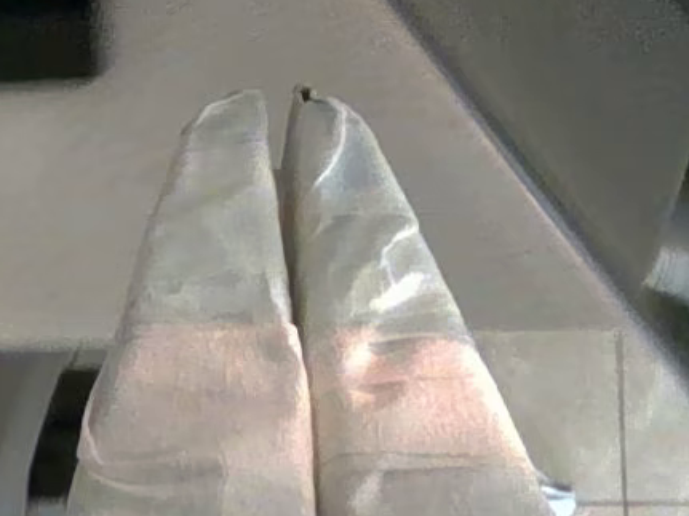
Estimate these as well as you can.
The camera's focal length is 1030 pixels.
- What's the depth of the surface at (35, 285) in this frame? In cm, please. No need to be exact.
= 38
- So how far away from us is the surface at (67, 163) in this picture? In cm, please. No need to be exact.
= 37
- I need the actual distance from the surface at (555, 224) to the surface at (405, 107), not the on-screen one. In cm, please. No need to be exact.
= 7
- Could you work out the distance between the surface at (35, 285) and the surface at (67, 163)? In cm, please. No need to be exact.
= 5
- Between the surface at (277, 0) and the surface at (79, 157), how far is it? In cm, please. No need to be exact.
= 9
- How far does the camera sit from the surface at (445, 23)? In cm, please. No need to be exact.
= 37
